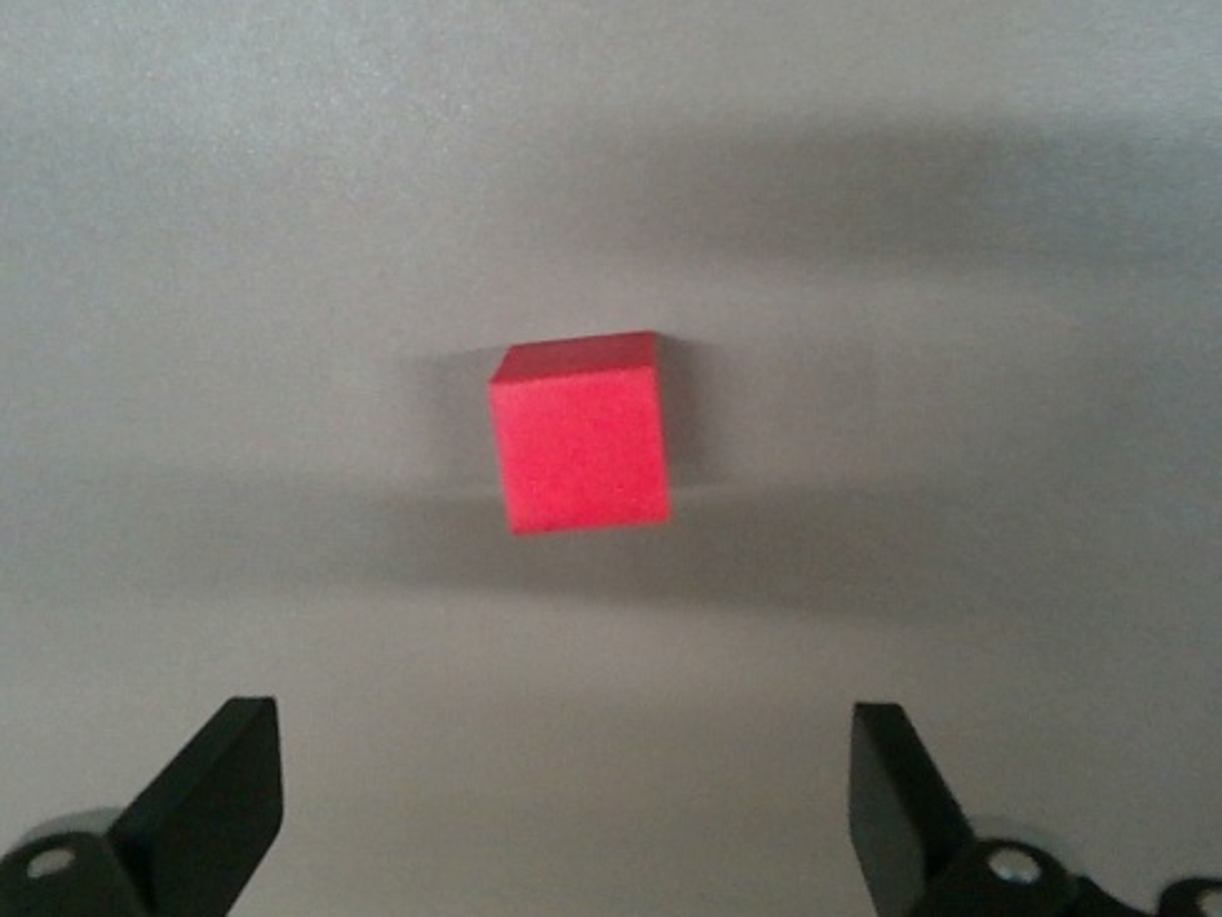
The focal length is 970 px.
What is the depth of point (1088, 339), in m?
0.217
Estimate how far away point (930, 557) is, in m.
0.233
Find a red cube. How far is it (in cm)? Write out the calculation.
Position in the image: (574, 404)
Edges: (498, 440), (662, 426)
Size in pixels = √((662 - 498)² + (440 - 426)²) = 165 px
True size ≈ 3.3 cm
Distance from the camera = focal length · true size / size in pixels = 970 · 3.3 / 165 = 19.4 cm
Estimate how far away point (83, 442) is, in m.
0.235
